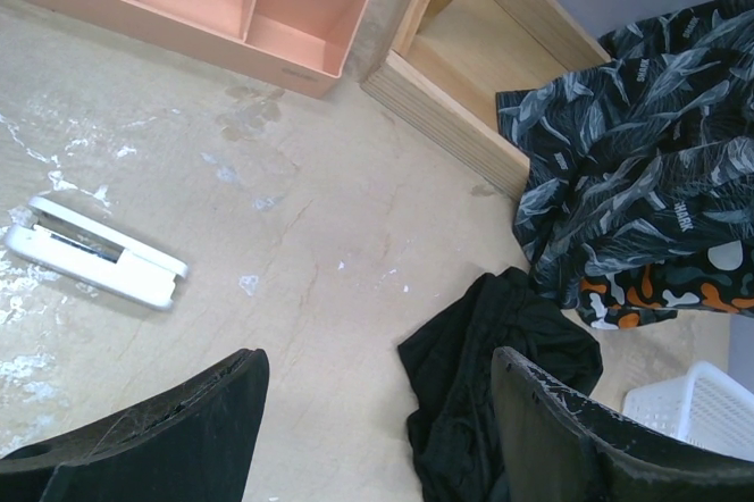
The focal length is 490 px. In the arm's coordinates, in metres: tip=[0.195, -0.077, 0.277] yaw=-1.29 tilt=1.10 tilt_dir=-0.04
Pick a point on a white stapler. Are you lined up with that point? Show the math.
White stapler: at (66, 241)
Where the gripper would land if lowered vertically: (206, 363)
Error right in the image ≈ -0.097 m
Error up in the image ≈ 0.077 m
Image right, in the arm's axes = (cos(yaw), sin(yaw)) = (cos(-1.29), sin(-1.29)) = (0.277, -0.961)
Image up, in the arm's axes = (-sin(yaw), cos(yaw)) = (0.961, 0.277)
Move = error right · image right + error up · image up = -0.097 · (0.277, -0.961) + 0.077 · (0.961, 0.277) = (0.047, 0.115) m
Target = tip + move = (0.195, -0.077) + (0.047, 0.115) = (0.242, 0.038) m
Distance to move = √(0.047² + 0.115²) = 0.124 m
Lined up (within 0.02 m)? 0.124 ≥ 0.02, so no
